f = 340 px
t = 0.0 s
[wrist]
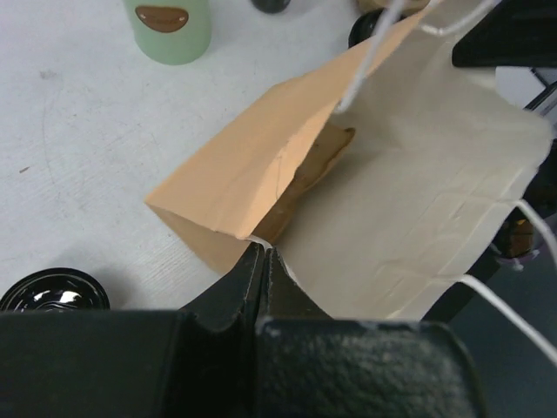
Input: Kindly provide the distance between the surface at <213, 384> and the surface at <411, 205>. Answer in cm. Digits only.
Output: 24.9
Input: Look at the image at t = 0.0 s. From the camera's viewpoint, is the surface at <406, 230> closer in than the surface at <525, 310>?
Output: Yes.
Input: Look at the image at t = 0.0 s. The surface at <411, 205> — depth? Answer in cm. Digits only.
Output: 27.2
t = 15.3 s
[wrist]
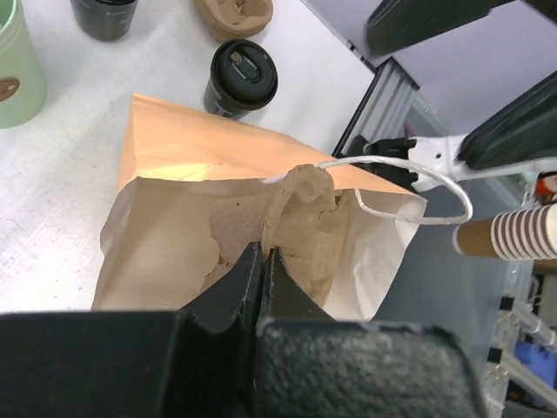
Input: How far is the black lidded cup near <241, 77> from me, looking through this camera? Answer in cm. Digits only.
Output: 41.1
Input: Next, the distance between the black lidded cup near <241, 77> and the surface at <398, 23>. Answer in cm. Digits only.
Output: 31.4
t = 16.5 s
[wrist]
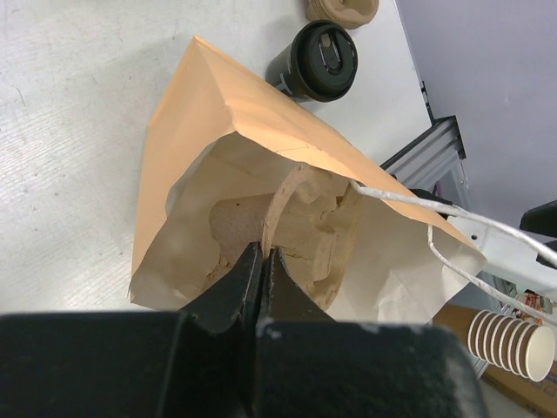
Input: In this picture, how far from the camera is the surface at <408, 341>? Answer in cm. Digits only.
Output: 3.2
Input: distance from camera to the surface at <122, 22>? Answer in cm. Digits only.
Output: 36.5
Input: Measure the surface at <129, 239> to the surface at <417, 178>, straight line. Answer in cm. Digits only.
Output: 50.4
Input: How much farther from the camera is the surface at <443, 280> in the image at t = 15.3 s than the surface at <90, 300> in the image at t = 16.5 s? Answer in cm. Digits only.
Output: 30.9
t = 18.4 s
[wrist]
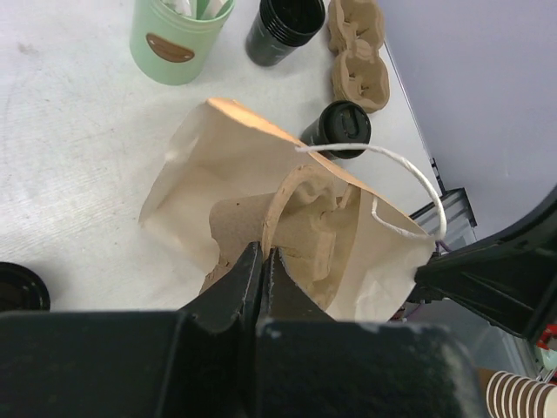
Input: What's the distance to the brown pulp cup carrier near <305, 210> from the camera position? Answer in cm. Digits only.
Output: 18.2
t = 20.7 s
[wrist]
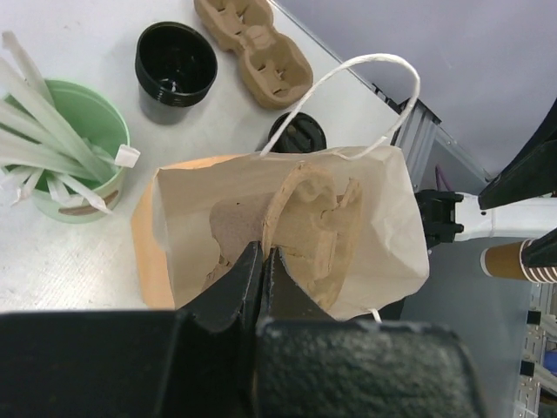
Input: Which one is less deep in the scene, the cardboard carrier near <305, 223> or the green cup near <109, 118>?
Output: cardboard carrier
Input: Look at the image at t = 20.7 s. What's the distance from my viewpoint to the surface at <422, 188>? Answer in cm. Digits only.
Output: 70.7
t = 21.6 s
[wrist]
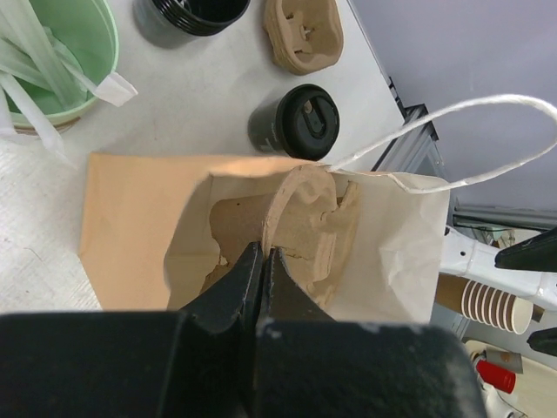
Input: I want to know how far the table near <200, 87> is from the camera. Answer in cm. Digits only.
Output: 41.7
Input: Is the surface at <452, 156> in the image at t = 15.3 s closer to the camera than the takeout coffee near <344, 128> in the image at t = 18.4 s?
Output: Yes.
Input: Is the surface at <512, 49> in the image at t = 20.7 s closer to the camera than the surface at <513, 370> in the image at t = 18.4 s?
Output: Yes.
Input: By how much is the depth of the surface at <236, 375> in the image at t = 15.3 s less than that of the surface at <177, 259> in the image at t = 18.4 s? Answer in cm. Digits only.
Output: 41.9
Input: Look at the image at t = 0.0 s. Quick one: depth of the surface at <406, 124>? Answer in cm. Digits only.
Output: 27.9
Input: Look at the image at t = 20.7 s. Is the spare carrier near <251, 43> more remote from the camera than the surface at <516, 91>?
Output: No.
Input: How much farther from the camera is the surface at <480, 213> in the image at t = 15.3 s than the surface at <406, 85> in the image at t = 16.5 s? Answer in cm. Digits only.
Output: 16.0
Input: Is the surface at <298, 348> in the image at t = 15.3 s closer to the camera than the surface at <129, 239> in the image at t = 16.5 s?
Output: Yes.
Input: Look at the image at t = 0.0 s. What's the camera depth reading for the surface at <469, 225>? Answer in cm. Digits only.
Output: 24.1
